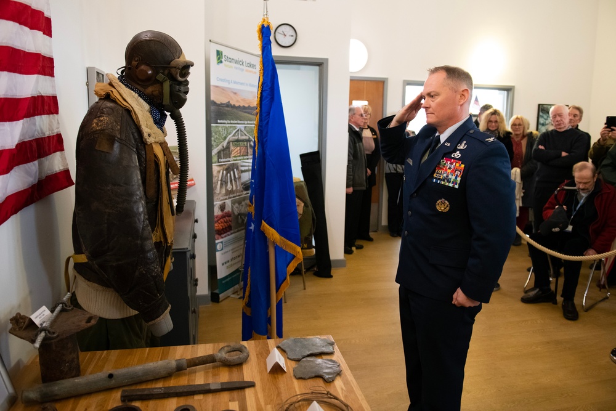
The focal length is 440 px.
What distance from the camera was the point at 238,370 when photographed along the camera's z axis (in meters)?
1.36

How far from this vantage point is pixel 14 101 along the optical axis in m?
1.27

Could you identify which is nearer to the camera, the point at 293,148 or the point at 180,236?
the point at 180,236

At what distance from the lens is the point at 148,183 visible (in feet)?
4.64

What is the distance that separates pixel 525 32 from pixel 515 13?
33 centimetres

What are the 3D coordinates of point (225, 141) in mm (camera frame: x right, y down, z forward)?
(-738, -571, 3883)

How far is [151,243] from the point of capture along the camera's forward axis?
132 centimetres

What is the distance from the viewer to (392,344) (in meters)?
3.21

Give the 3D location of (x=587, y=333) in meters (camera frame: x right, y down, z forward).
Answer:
(2.23, 1.02, 3.48)

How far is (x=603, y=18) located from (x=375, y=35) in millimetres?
3924

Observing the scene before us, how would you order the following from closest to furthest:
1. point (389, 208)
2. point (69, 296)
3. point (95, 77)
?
point (69, 296), point (95, 77), point (389, 208)

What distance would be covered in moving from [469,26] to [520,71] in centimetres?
118

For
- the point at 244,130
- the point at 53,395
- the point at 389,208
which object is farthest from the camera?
the point at 389,208

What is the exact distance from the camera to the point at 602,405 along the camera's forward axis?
2.52m

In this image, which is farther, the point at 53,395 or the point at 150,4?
the point at 150,4

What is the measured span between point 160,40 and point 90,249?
2.32 feet

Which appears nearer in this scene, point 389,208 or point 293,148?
point 293,148

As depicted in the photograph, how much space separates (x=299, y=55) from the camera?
448cm

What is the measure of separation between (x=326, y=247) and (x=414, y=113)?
2.66 metres

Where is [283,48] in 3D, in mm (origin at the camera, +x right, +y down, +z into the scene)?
(-250, -1606, 4473)

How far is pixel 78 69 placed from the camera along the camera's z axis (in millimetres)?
2150

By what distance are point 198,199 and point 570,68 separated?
6.62m

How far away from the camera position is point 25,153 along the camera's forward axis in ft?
4.50
